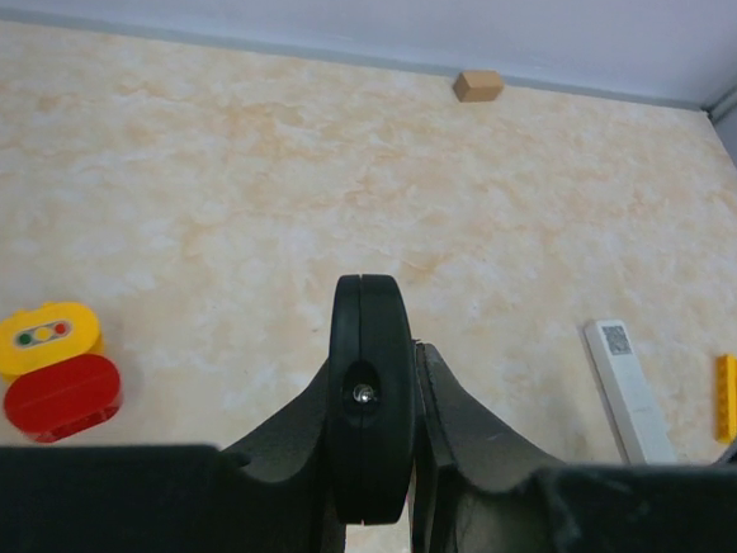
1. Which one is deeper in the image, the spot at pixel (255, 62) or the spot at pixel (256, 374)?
The spot at pixel (255, 62) is more distant.
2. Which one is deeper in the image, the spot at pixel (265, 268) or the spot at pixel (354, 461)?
The spot at pixel (265, 268) is more distant.
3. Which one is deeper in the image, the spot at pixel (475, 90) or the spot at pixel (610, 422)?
The spot at pixel (475, 90) is more distant.
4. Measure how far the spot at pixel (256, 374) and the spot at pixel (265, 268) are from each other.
They're about 9.0 cm apart.
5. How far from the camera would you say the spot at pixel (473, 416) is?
Close to 9.9 cm.
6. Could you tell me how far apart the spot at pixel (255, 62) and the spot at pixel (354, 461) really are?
approx 54.2 cm
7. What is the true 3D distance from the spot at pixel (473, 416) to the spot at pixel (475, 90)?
Around 58.4 cm.
